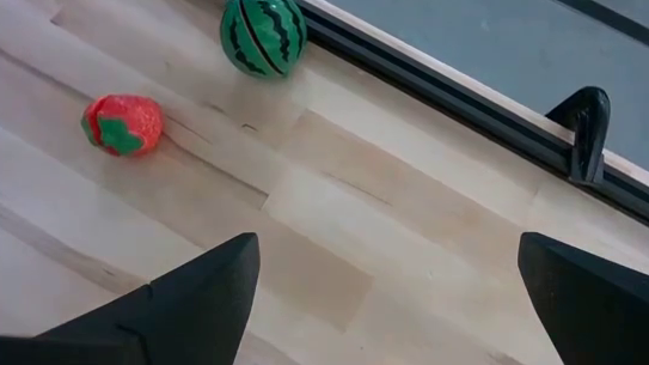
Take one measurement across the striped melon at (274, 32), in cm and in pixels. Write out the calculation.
Actual size: about 6.0 cm
Edges: (220, 32), (306, 32)
Apparent size = 306 - 220 = 86 px
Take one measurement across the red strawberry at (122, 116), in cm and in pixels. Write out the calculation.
Actual size: about 4.1 cm
Edges: (122, 95), (122, 154)
Apparent size = 154 - 95 = 59 px
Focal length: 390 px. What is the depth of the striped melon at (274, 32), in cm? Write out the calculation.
Distance = focal length * actual size / apparent size = 390 * 6.0 / 86 = 27.2 cm
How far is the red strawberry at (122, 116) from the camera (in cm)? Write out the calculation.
Distance = focal length * actual size / apparent size = 390 * 4.1 / 59 = 27.1 cm
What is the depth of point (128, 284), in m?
0.265
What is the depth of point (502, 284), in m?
0.283
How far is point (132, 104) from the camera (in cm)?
26.4
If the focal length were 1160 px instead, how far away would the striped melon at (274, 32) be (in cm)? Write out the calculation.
Distance = focal length * actual size / apparent size = 1160 * 6.0 / 86 = 80.9 cm
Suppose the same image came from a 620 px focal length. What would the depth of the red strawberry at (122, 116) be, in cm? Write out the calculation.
Distance = focal length * actual size / apparent size = 620 * 4.1 / 59 = 43.1 cm
